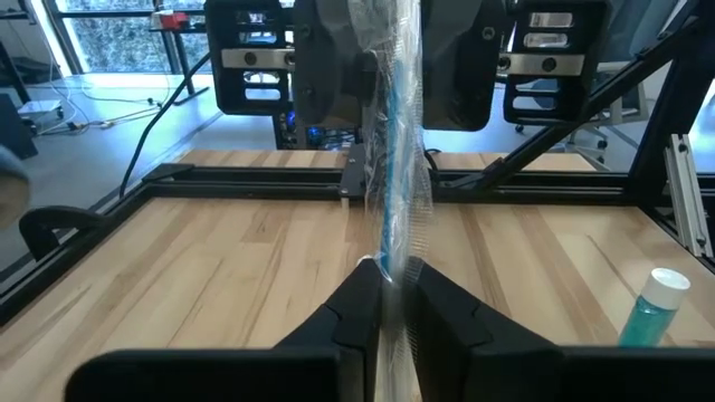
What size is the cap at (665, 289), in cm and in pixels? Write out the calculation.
Actual size ≈ 2.9 cm
Opposite edges: (657, 306), (674, 271)
Apparent size = √((674 − 657)² + (306 − 271)²) = 39 px
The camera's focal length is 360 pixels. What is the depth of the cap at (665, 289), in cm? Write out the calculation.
Depth = focal length × actual size / apparent size = 360 × 2.9 / 39 = 26.8 cm
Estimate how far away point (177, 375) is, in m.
0.04
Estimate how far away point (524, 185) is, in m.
0.53
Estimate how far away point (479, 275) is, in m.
0.39
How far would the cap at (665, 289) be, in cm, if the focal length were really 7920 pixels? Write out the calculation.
Depth = focal length × actual size / apparent size = 7920 × 2.9 / 39 = 588.9 cm
